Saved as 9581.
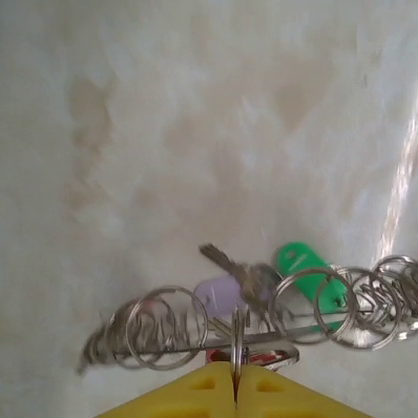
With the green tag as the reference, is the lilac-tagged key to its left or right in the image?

left

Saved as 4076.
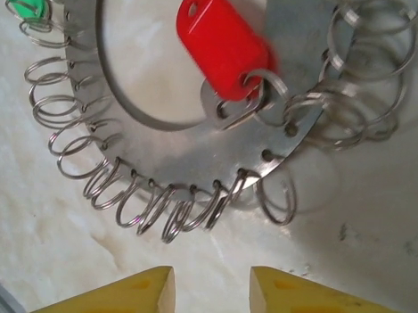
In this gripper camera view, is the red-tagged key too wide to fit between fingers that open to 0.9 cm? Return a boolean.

true

